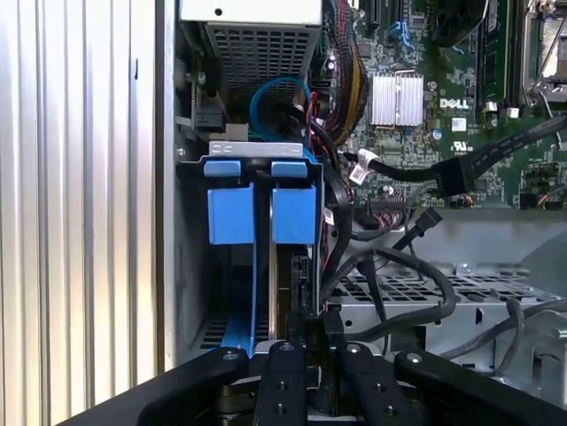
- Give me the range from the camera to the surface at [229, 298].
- 29.9 centimeters
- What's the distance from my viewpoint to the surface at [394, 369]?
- 10.8 centimeters
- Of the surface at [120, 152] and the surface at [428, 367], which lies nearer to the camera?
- the surface at [428, 367]
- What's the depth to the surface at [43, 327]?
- 31.2 centimeters
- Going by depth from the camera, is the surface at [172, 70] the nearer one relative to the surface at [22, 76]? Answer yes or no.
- yes
